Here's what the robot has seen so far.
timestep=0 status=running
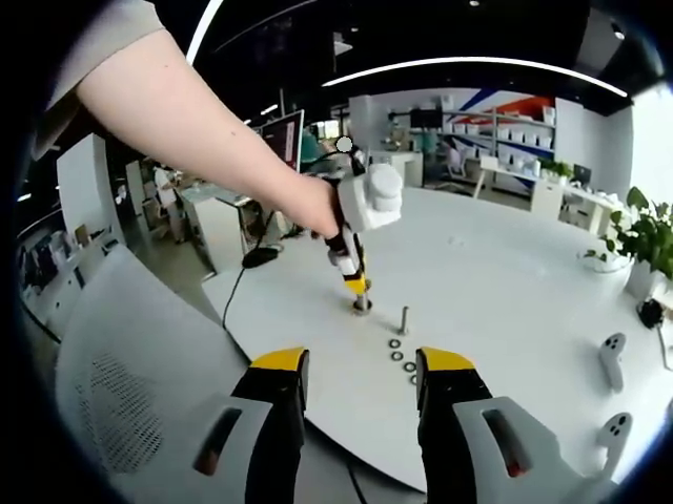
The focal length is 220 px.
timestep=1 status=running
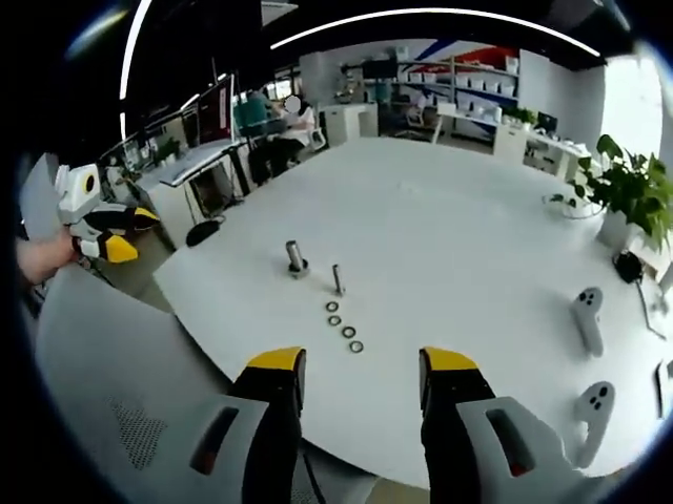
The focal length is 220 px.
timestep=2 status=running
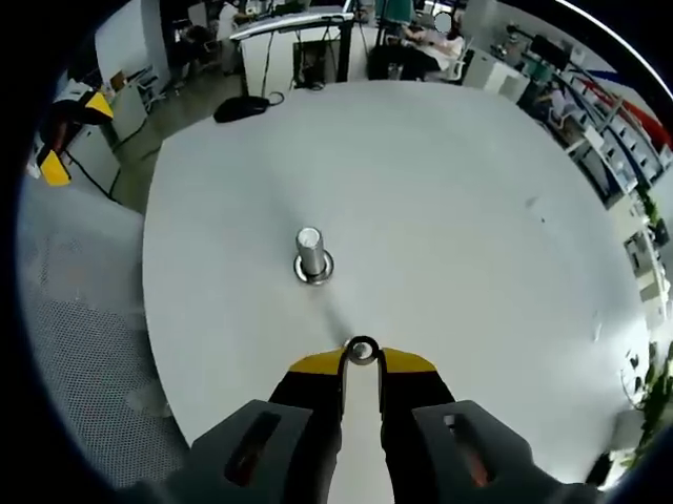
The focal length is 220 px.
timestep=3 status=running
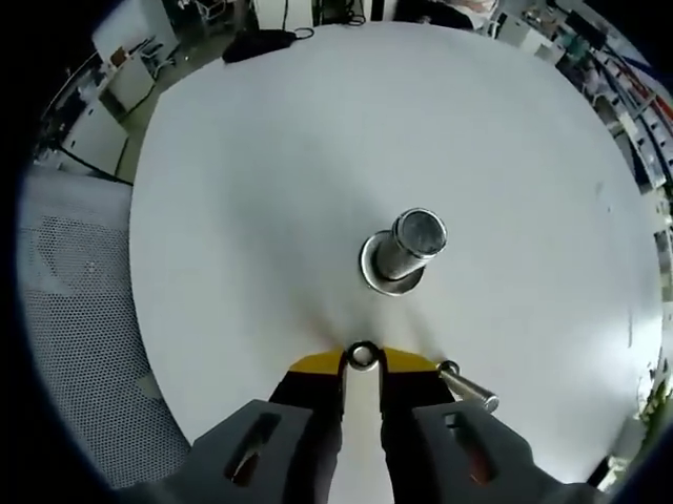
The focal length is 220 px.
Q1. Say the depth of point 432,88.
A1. 18.2 centimetres

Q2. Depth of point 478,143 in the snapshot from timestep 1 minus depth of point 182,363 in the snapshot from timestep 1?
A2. 359.1 centimetres

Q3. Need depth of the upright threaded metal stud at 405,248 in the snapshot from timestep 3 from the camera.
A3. 7.1 centimetres

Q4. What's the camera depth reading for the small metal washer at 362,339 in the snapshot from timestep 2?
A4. 12.6 centimetres

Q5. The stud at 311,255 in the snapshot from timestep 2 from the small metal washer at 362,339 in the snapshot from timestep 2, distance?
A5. 7.1 centimetres

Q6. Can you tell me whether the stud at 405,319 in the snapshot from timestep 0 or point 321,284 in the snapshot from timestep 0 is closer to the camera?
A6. The stud at 405,319 in the snapshot from timestep 0

